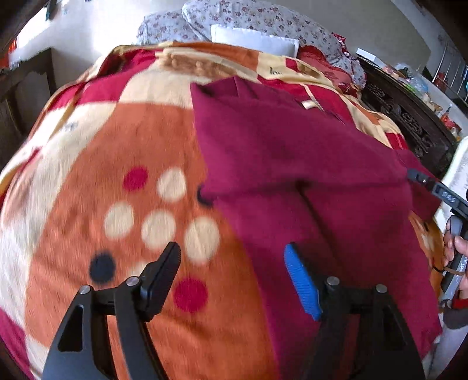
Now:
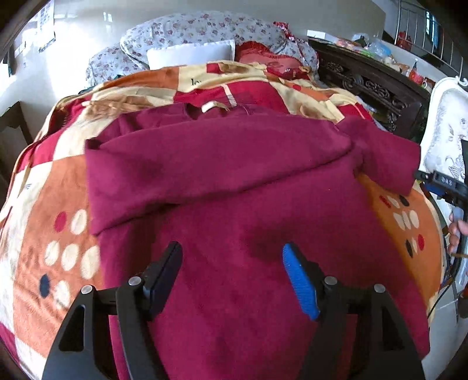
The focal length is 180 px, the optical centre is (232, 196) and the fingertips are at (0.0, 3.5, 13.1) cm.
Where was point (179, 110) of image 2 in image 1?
[288, 97]
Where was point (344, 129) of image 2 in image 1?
[403, 160]
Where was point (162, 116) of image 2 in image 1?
[279, 96]
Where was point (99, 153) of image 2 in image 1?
[221, 105]
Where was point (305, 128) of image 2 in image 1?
[382, 151]
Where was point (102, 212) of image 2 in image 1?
[236, 175]
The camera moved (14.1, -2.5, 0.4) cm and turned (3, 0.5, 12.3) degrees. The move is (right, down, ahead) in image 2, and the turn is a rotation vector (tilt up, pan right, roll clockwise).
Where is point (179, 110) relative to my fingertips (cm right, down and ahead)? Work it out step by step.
In image 1: (288, 97)
Lens distortion: too large to triangulate
Depth ≈ 25.5 cm
Right of the camera ≈ -8.6 cm
Down from the camera ≈ -13.7 cm
From the fingertips = (right, down, depth) - fingertips = (-8.6, -13.7, 25.5) - (0.0, 3.5, 13.1) = (-8.6, -17.2, 12.4) cm
Between the fingers? no
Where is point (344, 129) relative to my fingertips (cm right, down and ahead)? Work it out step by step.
In image 1: (403, 160)
Lens distortion: too large to triangulate
Depth ≈ 24.7 cm
Right of the camera ≈ 19.0 cm
Down from the camera ≈ -11.5 cm
From the fingertips = (right, down, depth) - fingertips = (19.0, -11.5, 24.7) - (0.0, 3.5, 13.1) = (19.0, -15.0, 11.6) cm
Between the fingers? no
